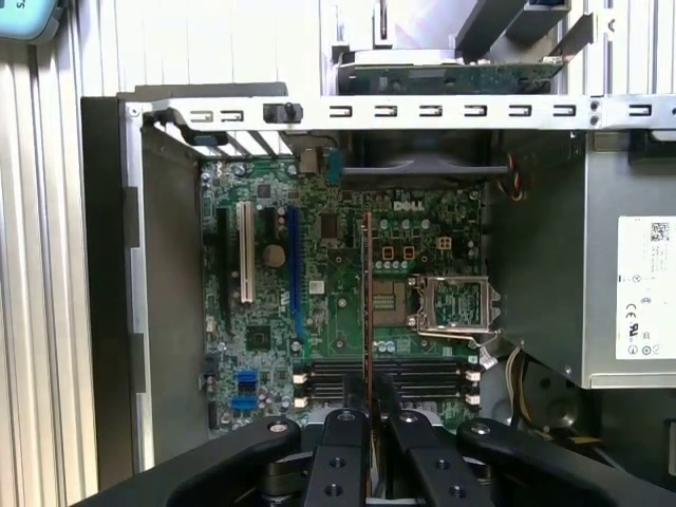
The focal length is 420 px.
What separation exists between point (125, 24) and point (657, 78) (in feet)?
1.566

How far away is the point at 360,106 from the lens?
0.204 meters

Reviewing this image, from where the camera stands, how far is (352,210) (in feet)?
1.192

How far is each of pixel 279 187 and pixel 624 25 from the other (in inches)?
13.32

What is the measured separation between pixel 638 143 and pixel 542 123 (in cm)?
5.6

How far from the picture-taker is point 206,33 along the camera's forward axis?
14.47 inches

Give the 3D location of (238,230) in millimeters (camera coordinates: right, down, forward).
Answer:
(-87, -24, 363)

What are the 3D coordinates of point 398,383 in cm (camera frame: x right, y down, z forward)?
(5.3, 11.1, 36.6)

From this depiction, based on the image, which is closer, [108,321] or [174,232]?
[108,321]

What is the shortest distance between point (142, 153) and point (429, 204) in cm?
23.4

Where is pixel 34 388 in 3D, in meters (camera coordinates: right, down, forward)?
(-0.284, 0.122, 0.385)

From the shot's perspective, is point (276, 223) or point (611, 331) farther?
point (276, 223)

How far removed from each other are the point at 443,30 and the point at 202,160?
0.238 m

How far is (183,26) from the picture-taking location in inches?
14.46

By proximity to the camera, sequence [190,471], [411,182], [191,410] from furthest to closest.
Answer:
1. [191,410]
2. [411,182]
3. [190,471]

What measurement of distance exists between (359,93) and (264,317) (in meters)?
0.205

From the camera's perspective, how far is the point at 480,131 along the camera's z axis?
0.221 metres

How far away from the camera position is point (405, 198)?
0.363m

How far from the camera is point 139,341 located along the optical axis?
21.9cm

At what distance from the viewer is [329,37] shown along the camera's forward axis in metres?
0.359

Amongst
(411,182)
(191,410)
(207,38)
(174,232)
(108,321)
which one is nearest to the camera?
(108,321)

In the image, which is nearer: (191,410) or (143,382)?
(143,382)

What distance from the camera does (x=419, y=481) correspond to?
0.083m
